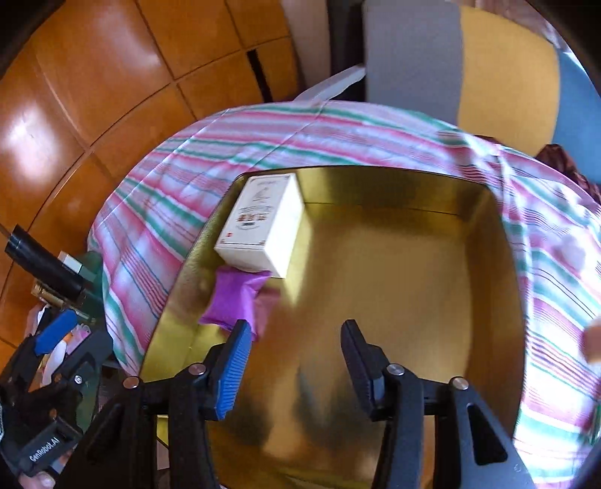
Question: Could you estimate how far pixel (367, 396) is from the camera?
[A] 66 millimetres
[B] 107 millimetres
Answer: [A] 66 millimetres

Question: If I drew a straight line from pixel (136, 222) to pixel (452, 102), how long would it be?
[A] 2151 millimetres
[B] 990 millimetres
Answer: [B] 990 millimetres

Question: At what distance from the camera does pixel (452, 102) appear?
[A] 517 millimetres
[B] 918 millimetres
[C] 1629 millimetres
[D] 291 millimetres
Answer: [A] 517 millimetres

